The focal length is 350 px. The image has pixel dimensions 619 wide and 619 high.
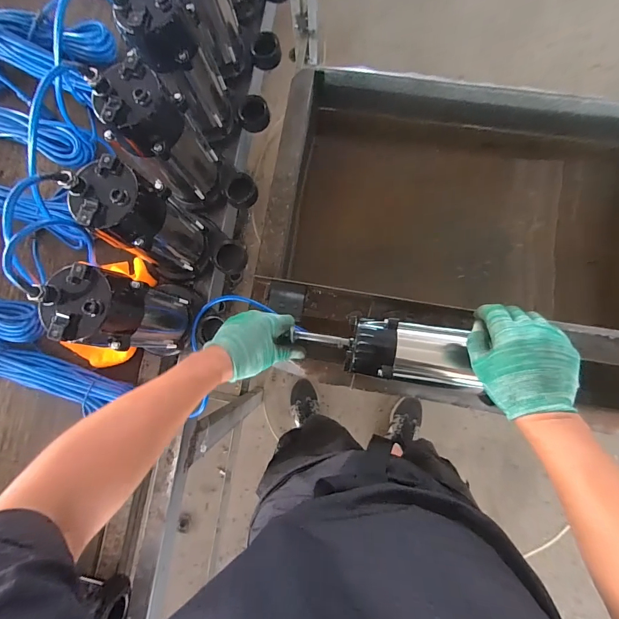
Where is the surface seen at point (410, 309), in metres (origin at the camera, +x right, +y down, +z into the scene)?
(0.171, -0.001, 0.594)

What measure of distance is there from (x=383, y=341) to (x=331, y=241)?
1.403ft

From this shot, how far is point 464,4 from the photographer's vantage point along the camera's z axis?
149.8cm

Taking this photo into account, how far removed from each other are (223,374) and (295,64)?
1.51 m

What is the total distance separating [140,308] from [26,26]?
65.5 centimetres

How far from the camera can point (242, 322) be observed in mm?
488

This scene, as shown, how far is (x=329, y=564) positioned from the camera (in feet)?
0.90

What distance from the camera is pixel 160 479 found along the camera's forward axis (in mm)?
560

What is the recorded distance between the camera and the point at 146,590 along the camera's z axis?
21.28 inches

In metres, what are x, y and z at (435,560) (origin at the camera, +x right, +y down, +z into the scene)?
(0.101, 0.202, 0.287)

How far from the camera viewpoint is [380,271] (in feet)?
2.77

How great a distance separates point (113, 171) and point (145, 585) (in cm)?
60.7

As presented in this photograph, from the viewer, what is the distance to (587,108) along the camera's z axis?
650mm

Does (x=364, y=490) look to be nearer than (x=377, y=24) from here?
Yes

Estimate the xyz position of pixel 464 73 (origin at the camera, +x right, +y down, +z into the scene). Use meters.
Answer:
(0.670, -1.022, 1.491)

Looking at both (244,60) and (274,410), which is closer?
(244,60)

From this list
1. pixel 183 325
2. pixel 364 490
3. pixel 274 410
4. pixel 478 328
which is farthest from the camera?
pixel 274 410

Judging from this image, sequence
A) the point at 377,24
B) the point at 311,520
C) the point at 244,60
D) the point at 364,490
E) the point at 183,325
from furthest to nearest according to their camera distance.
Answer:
the point at 377,24 > the point at 244,60 > the point at 183,325 > the point at 364,490 > the point at 311,520

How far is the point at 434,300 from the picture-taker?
0.80 meters

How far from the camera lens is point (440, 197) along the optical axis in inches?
30.96

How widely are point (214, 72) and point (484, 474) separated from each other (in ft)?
4.76

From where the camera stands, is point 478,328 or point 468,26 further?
point 468,26

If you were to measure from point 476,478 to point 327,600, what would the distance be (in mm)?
1260
